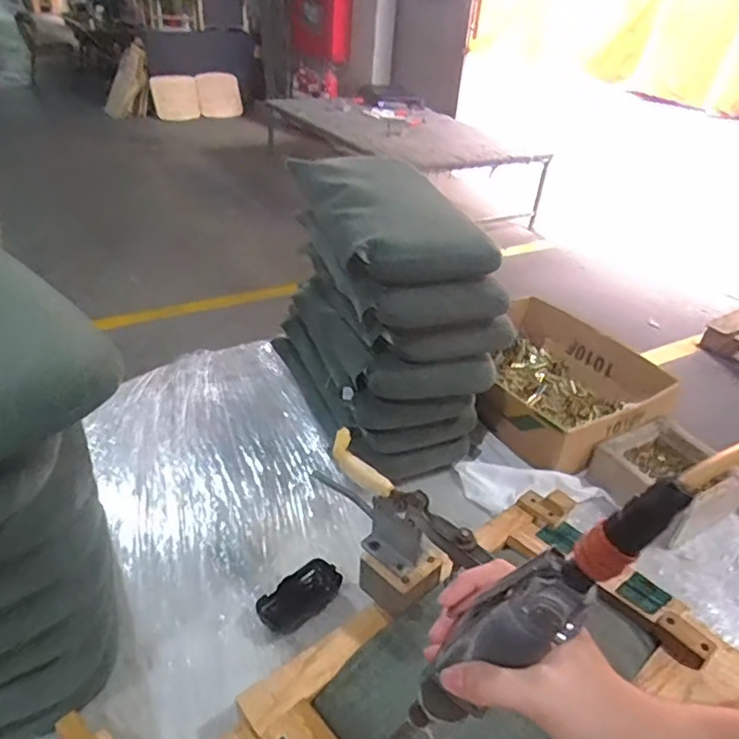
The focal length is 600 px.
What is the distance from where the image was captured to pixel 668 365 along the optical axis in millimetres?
2599

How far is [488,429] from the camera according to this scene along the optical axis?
1028 millimetres

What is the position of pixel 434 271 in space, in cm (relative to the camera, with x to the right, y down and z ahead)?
(8.3, -12.6, 76.9)

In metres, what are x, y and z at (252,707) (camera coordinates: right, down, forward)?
(-0.114, 0.332, 0.587)

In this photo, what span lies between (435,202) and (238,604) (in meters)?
0.64

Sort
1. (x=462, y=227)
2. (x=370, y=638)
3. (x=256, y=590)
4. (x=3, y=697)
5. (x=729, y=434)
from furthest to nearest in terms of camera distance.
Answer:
(x=729, y=434) > (x=462, y=227) > (x=256, y=590) > (x=370, y=638) > (x=3, y=697)

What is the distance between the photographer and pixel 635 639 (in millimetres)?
667

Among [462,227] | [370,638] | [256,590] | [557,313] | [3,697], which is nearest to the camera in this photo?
[3,697]

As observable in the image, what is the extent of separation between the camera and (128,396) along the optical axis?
1.07m

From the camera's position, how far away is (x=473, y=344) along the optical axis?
83.3 cm

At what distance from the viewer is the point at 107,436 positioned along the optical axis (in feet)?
3.19

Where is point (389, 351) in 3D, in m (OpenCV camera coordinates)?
(0.026, -0.024, 0.803)

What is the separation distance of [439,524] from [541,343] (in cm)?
72.5

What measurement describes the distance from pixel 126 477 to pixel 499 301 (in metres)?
0.60

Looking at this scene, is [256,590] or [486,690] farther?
[256,590]

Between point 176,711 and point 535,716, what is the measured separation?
17.01 inches

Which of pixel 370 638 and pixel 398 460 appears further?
pixel 398 460

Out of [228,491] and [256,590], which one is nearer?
[256,590]

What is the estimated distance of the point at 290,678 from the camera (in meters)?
0.61

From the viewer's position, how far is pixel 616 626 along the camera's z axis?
67.1cm

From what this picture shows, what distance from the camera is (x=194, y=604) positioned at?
2.381 feet

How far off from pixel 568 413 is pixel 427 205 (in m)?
0.46

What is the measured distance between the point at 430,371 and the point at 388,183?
37.2 centimetres
